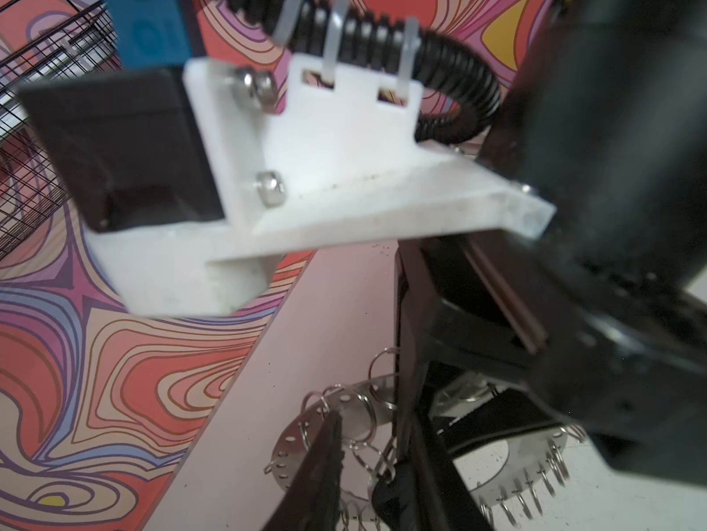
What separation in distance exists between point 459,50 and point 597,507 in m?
0.376

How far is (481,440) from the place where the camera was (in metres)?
0.100

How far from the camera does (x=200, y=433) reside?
0.596 m

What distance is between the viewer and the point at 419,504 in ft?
0.259

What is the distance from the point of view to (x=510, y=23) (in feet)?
1.638

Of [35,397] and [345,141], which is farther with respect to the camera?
[35,397]

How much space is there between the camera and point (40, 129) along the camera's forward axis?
0.052m

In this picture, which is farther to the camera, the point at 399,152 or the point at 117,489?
the point at 117,489

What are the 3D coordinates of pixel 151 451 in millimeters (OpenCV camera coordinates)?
(-353, 306, 557)

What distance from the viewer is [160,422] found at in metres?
0.561

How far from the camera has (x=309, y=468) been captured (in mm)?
72

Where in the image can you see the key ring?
(290, 447)

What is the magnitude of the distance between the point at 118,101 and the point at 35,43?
1.726ft

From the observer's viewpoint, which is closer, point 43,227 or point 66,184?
point 66,184

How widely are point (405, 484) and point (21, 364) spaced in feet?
1.881

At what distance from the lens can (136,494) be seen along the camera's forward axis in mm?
550

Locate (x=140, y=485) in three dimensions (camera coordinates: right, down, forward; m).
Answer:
(-0.367, 0.357, 0.552)

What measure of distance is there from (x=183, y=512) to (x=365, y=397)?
57.5cm

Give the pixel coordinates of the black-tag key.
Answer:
(387, 498)
